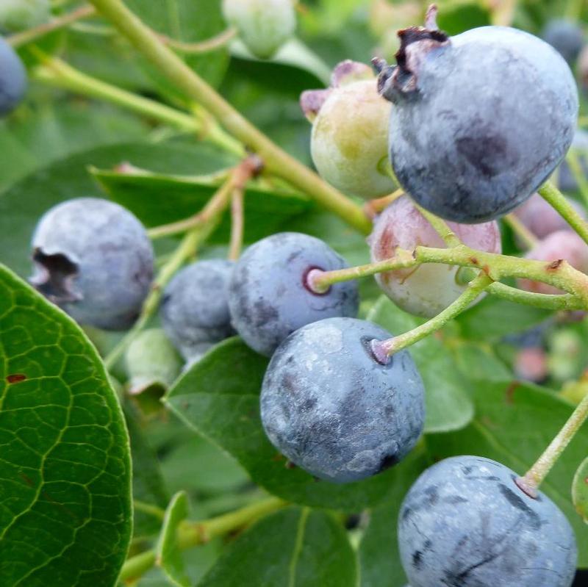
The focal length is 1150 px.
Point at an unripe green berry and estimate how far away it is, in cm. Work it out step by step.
Position in the image: (350, 134)
Edges: (337, 66), (364, 197)
Apparent size = sqrt((364 - 337)**2 + (197 - 66)**2) = 134 px
True size ~ 1.2 cm
Distance from the camera = focal length * true size / apparent size = 1150 * 1.2 / 134 = 10.3 cm
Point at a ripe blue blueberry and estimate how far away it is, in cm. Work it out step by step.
Position in the image: (477, 117)
Edges: (440, 216), (509, 28)
Apparent size = sqrt((509 - 440)**2 + (216 - 28)**2) = 200 px
True size ~ 1.5 cm
Distance from the camera = focal length * true size / apparent size = 1150 * 1.5 / 200 = 8.6 cm
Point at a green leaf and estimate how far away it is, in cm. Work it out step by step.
Position in the image: (244, 435)
Edges: (189, 371), (356, 510)
Apparent size = sqrt((356 - 189)**2 + (510 - 371)**2) = 217 px
True size ~ 2.1 cm
Distance from the camera = focal length * true size / apparent size = 1150 * 2.1 / 217 = 11.1 cm
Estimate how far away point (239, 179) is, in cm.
12.9
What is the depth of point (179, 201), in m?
0.138
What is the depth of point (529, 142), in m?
0.084
